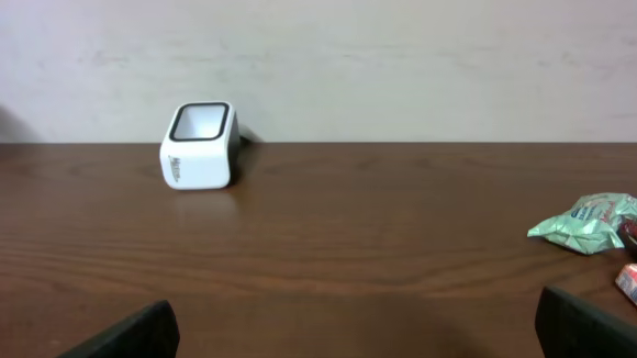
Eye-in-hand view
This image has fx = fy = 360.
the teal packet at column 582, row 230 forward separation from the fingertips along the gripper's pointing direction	23.1 centimeters
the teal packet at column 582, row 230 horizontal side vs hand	Right
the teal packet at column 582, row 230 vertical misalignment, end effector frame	Down 10.3 centimeters
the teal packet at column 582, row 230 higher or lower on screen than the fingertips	Higher
